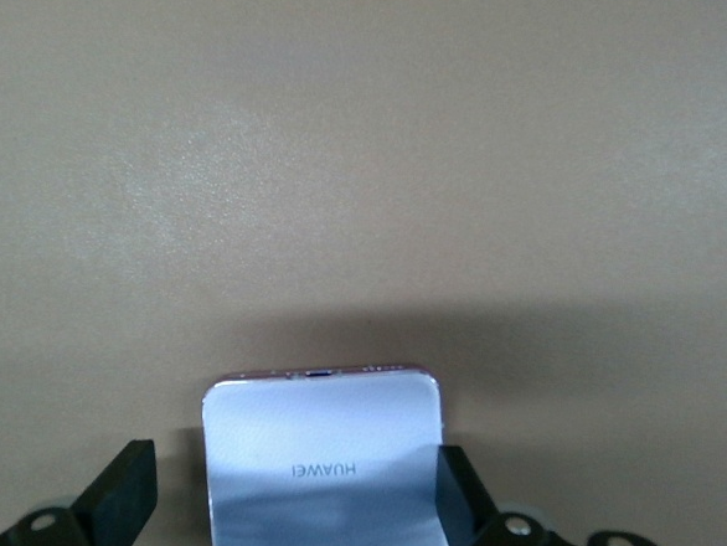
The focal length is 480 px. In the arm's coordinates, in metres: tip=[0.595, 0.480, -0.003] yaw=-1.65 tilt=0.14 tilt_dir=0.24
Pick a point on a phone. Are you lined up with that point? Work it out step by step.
Phone: at (324, 465)
Going straight down, the gripper lands at: (301, 455)
Offset right in the image ≈ 0.009 m
Offset up in the image ≈ 0.004 m
Image right, in the arm's axes = (cos(yaw), sin(yaw)) = (cos(-1.65), sin(-1.65)) = (-0.079, -0.997)
Image up, in the arm's axes = (-sin(yaw), cos(yaw)) = (0.997, -0.079)
Move = offset right · image right + offset up · image up = 0.009 · (-0.079, -0.997) + 0.004 · (0.997, -0.079) = (0.003, -0.009) m
Target = tip + move = (0.595, 0.480) + (0.003, -0.009) = (0.598, 0.471) m
Distance to move = √(0.003² + (-0.009)²) = 0.009 m
Lined up (within 0.02 m)? 0.009 < 0.02, so yes
